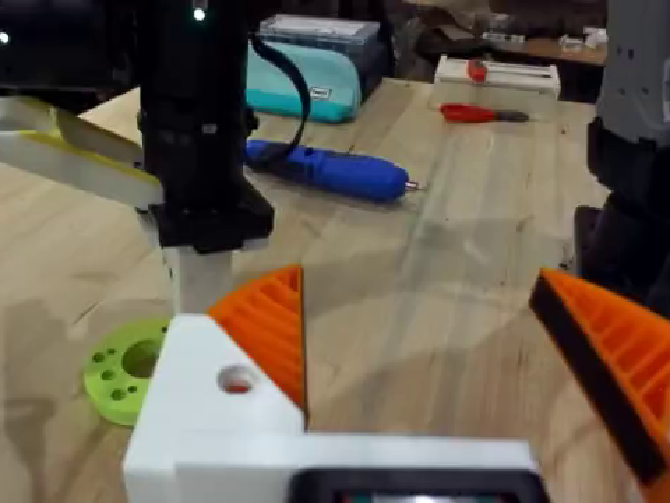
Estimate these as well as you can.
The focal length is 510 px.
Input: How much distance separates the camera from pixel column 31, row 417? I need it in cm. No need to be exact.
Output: It's about 32 centimetres away.
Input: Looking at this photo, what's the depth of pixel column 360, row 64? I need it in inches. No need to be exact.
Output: Around 32 inches.
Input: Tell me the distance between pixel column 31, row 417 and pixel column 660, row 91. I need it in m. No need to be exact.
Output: Just about 0.45 metres.
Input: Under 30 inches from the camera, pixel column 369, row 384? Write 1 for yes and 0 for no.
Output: 1
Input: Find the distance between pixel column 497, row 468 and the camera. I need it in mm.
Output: I'd estimate 85 millimetres.
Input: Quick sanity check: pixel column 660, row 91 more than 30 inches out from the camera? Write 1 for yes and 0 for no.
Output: 0
